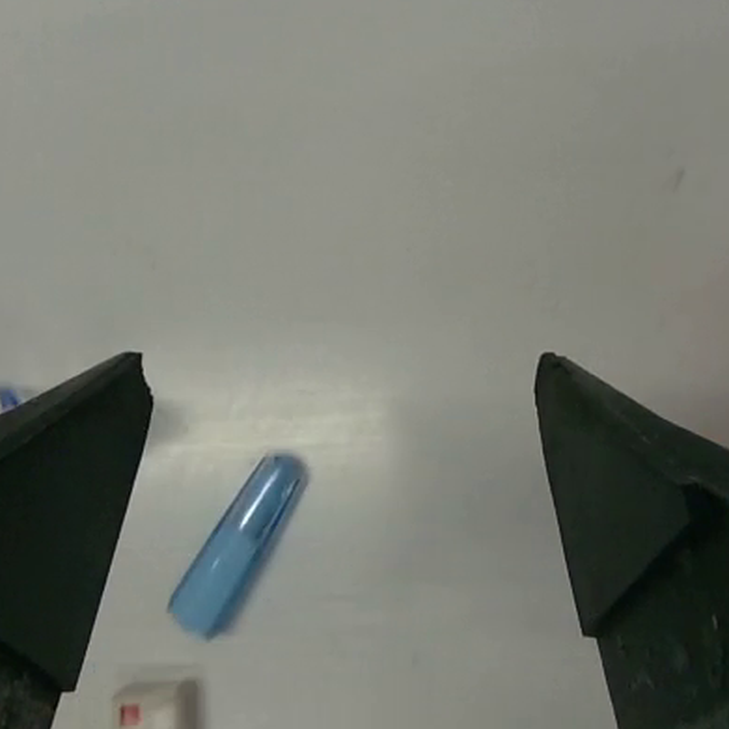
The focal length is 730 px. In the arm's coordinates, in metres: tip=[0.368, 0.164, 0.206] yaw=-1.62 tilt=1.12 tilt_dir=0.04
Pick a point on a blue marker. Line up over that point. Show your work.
Blue marker: pixel (213, 588)
Spot straight below the gripper: (441, 421)
Offset right in the picture ≈ -0.100 m
Offset up in the picture ≈ -0.072 m
Picture right, in the arm's axes = (cos(yaw), sin(yaw)) = (cos(-1.62), sin(-1.62)) = (-0.049, -0.999)
Picture up, in the arm's axes = (-sin(yaw), cos(yaw)) = (0.999, -0.049)
Move = offset right × picture right + offset up × picture up = -0.100 × (-0.049, -0.999) + (-0.072) × (0.999, -0.049) = (-0.067, 0.103) m
Target = tip + move = (0.368, 0.164) + (-0.067, 0.103) = (0.301, 0.267) m
Length of the move = √((-0.067)² + 0.103²) = 0.123 m
Lined up already (within 0.02 m)? 0.123 ≥ 0.02, so no
